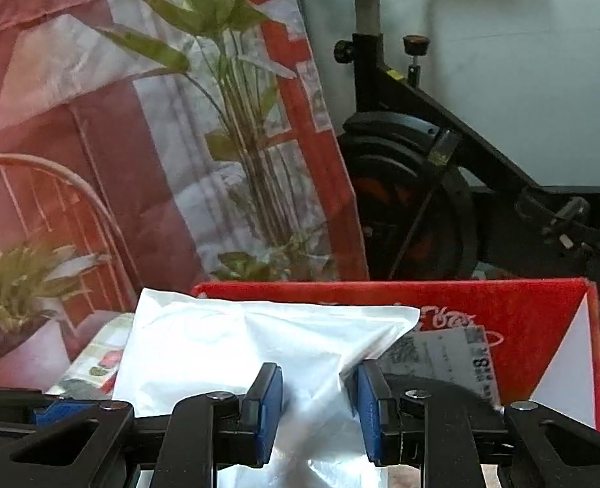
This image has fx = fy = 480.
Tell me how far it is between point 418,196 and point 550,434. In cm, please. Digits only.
99.0

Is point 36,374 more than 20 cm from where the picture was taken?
yes

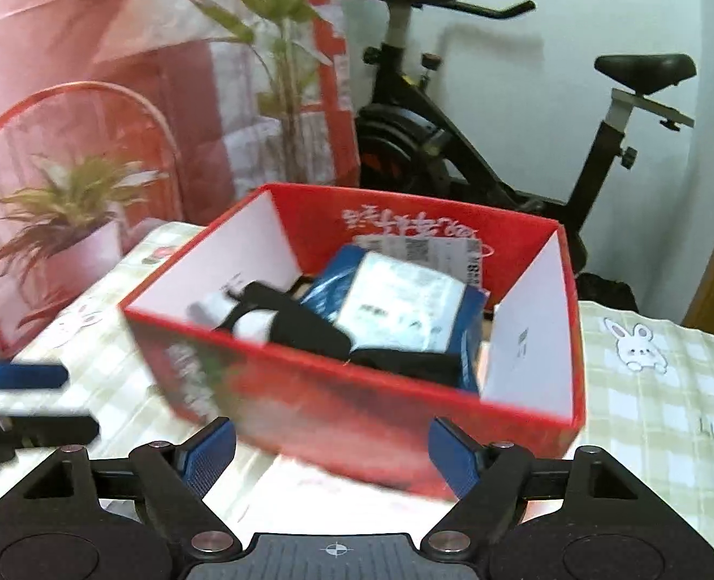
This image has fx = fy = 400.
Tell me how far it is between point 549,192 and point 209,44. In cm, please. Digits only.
102.6

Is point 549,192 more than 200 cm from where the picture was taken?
no

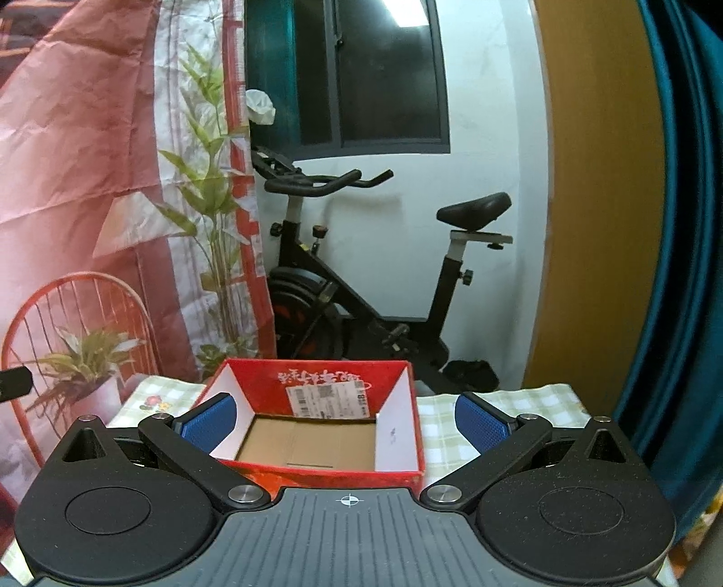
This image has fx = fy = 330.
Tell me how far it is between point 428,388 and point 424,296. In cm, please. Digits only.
39.0

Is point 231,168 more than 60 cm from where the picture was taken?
yes

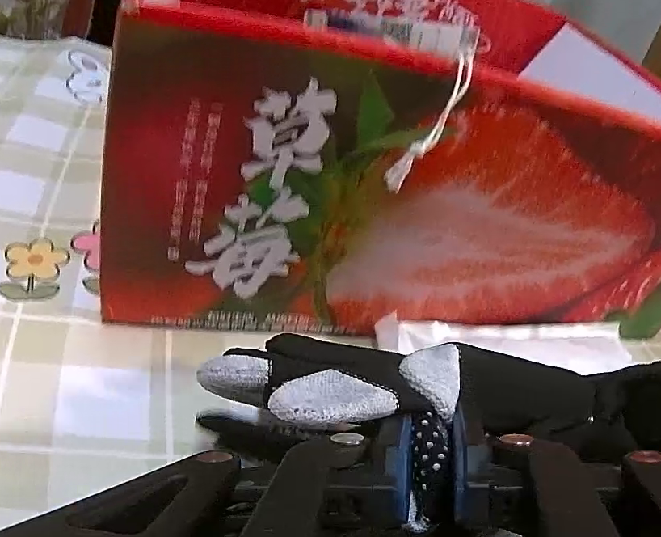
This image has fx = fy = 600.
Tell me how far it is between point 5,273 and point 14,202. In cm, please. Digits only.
5.3

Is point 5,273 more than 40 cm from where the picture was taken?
no

